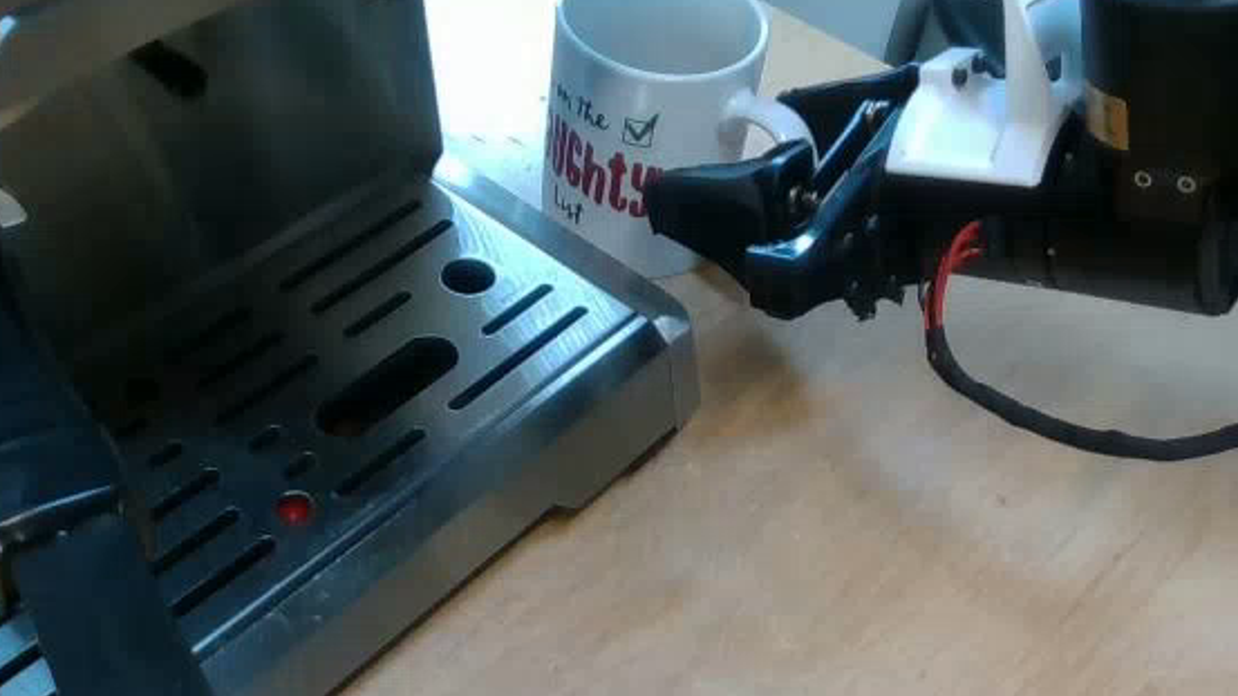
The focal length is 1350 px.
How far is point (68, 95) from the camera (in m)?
0.368
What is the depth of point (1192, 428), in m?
0.532
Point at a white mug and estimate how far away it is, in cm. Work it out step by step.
Pixel: (648, 106)
Edge pixels: (549, 124), (802, 124)
Span in the image = 802 - 549 = 253 px
Real span ≈ 9.9 cm
Distance = focal length * real span / span in the image = 1350 * 9.9 / 253 = 52.8 cm
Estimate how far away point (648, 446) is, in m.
0.484
